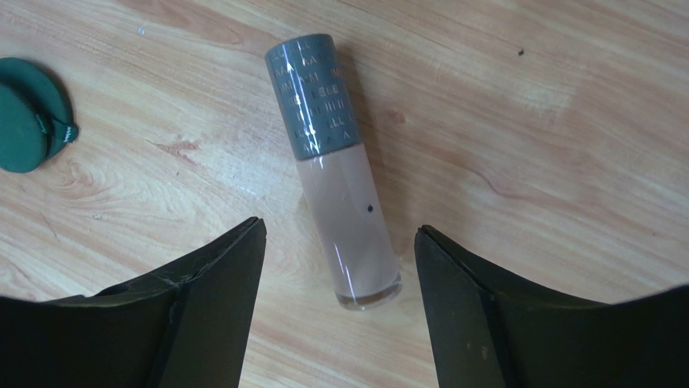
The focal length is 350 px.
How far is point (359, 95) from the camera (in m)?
0.162
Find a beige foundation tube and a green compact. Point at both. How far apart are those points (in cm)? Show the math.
Beige foundation tube: pixel (350, 214), depth ≈ 14.6 cm
Green compact: pixel (28, 117), depth ≈ 17.2 cm
Offset across the image ≈ 16.7 cm
Depth offset = 17.2 − 14.6 = 2.6 cm
Distance = √(offset across the image² + depth offset²) = √(16.7² + 2.6²) = 16.9 cm
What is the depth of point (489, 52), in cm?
15.0
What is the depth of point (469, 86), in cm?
15.4
